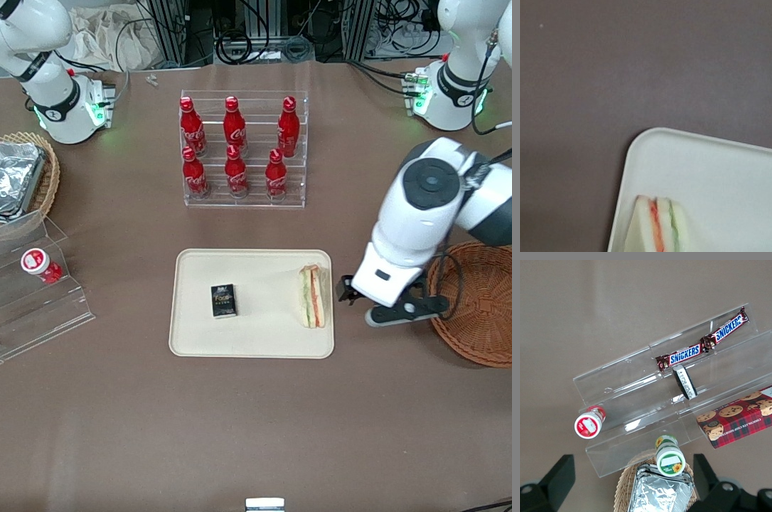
What's the distance to the sandwich at (660,241) from the camera position?
a. 36.1 centimetres
b. 21.3 centimetres
-> a
Report the depth value at the spot at (743,132).
a. 28.7 centimetres
b. 41.1 centimetres
c. 58.9 centimetres
-> b
Give me the depth of the cream tray at (753,199).
a. 20.1 centimetres
b. 41.3 centimetres
-> b
